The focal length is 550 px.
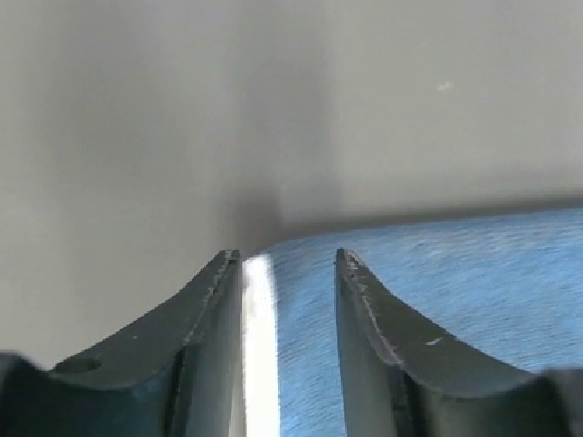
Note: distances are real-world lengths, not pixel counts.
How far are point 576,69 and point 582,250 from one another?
0.067 meters

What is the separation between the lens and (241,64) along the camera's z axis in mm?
169

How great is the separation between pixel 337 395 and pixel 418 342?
119 millimetres

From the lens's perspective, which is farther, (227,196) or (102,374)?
(227,196)

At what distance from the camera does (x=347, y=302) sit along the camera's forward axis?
116 mm

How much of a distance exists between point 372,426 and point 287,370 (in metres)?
0.112

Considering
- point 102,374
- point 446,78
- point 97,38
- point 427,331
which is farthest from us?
point 446,78

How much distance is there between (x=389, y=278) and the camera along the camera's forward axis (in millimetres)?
193

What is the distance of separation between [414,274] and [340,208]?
0.037 meters

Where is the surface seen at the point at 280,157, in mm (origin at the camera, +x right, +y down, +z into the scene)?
(-4, -20, 178)

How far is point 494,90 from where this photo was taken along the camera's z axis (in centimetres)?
18.9

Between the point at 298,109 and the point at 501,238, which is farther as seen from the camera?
the point at 501,238

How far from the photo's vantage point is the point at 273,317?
0.184m

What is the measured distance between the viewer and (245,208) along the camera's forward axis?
17.9 centimetres

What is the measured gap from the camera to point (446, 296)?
199mm

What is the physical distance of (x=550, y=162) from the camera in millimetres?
199

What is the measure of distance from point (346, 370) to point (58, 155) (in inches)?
4.20

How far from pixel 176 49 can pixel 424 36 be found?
0.081 meters

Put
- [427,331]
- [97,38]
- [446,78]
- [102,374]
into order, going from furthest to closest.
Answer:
[446,78], [97,38], [427,331], [102,374]

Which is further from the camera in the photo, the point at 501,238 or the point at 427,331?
the point at 501,238

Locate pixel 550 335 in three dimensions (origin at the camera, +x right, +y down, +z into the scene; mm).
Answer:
(99, 45, 213)

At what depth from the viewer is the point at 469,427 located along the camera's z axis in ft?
0.154

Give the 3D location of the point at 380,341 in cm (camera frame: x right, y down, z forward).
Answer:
(1.4, 1.9, 8.8)
